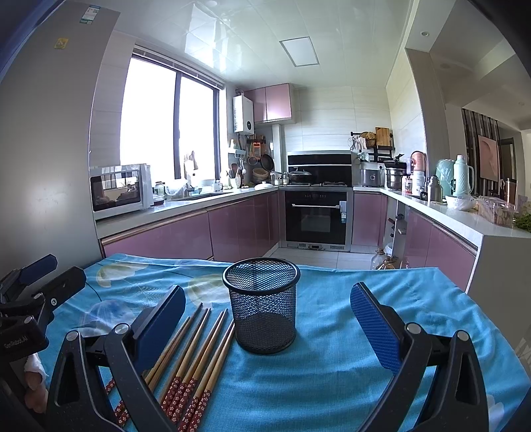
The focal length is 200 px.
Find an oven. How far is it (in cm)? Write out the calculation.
Position in the image: (316, 221)
Endpoints: (284, 217), (352, 219)
Size in pixels = √((352 − 284)² + (219 − 217)²) = 68 px
Actual size ≈ 83.8 cm
Distance from the camera = focal length × actual size ÷ size in pixels = 200 × 83.8 ÷ 68 = 246.5 cm
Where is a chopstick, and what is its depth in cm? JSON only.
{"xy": [196, 372], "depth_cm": 18.1}
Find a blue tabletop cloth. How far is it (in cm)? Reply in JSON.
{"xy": [325, 383], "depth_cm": 16.3}
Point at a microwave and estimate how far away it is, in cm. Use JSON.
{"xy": [120, 189], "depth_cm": 81.5}
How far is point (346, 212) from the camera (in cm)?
223.4
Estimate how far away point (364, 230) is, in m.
2.222
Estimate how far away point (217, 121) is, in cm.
231.6
